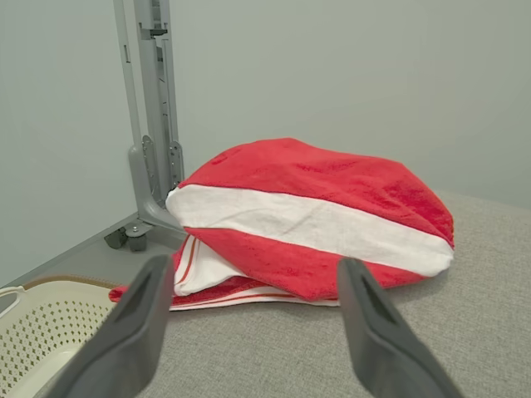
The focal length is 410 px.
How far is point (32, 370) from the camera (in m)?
0.69
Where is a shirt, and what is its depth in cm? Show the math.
Pixel: (309, 210)
Opposite edges: (186, 226), (451, 214)
Size in the image = √((451 − 186)² + (226 − 214)²) = 265 px
Actual size ≈ 21.4 cm
Depth = focal length × actual size ÷ size in the image = 410 × 21.4 ÷ 265 = 33.1 cm
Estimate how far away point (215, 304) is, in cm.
30.0
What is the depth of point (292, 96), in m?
0.82
